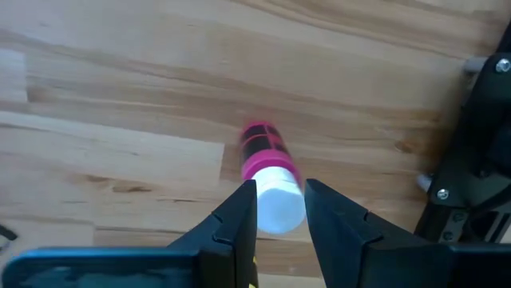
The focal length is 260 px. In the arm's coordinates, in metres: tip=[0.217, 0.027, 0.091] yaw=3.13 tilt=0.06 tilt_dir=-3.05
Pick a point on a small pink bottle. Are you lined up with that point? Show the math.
Small pink bottle: at (268, 167)
Spot straight below the gripper: (278, 162)
Gap right in the picture ≈ -0.005 m
Gap up in the picture ≈ -0.003 m
Picture right, in the arm's axes = (cos(yaw), sin(yaw)) = (cos(3.13), sin(3.13)) = (-1.000, 0.012)
Picture up, in the arm's axes = (-sin(yaw), cos(yaw)) = (-0.012, -1.000)
Move = gap right * picture right + gap up * picture up = -0.005 * (-1.000, 0.012) + (-0.003) * (-0.012, -1.000) = (0.005, 0.003) m
New position = tip + move = (0.217, 0.027) + (0.005, 0.003) = (0.222, 0.030) m
Length of the move = sqrt(0.005^2 + 0.003^2) = 0.006 m
Lined up (within 0.02 m)? 0.006 < 0.02, so yes
